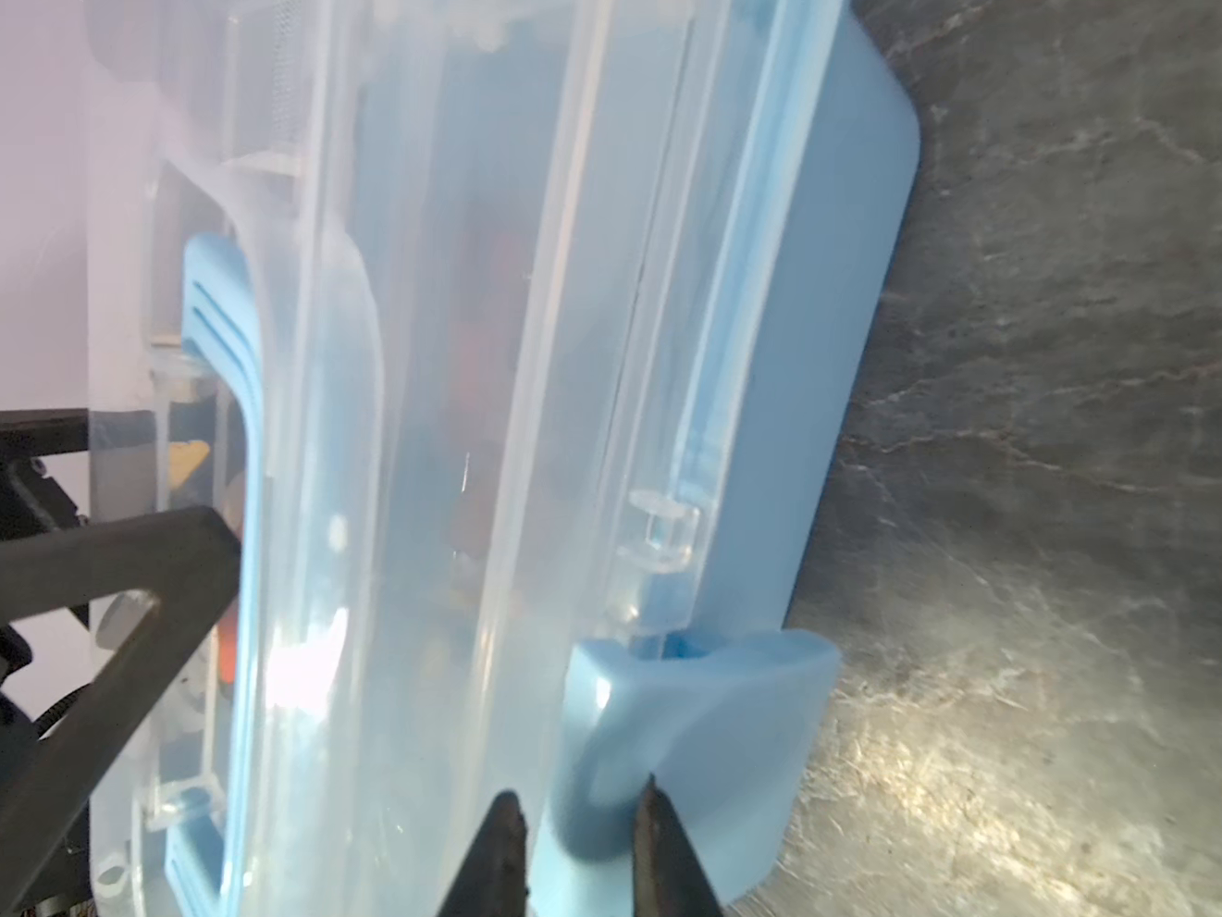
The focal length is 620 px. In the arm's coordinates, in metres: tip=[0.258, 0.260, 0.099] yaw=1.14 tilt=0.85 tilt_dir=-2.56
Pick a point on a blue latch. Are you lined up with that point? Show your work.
Blue latch: pixel (709, 748)
Spot straight below the gripper: (573, 836)
Error right in the image ≈ 0.014 m
Error up in the image ≈ 0.013 m
Image right, in the arm's axes = (cos(yaw), sin(yaw)) = (cos(1.14), sin(1.14)) = (0.418, 0.909)
Image up, in the arm's axes = (-sin(yaw), cos(yaw)) = (-0.909, 0.418)
Move = error right × image right + error up × image up = 0.014 × (0.418, 0.909) + 0.013 × (-0.909, 0.418) = (-0.006, 0.018) m
New position = tip + move = (0.258, 0.260) + (-0.006, 0.018) = (0.252, 0.278) m
Length of the move = √((-0.006)² + 0.018²) = 0.019 m
Lined up (within 0.02 m)? 0.019 < 0.02, so yes
